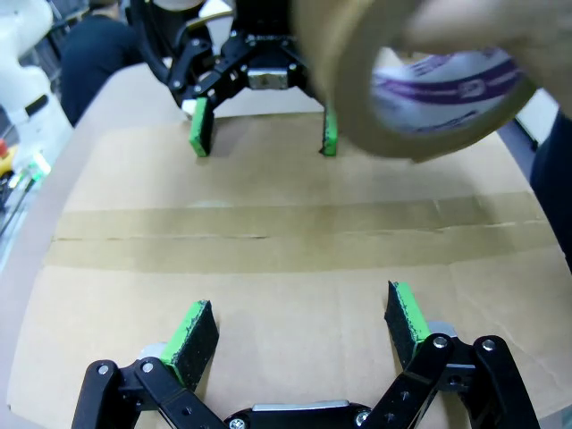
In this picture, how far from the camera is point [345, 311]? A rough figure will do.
149 mm
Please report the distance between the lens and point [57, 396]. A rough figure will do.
115 mm
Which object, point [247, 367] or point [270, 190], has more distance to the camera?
Point [270, 190]
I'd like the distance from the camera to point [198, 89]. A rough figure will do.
213 mm
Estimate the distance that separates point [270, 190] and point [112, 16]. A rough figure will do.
1845 mm
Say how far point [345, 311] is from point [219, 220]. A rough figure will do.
88 mm
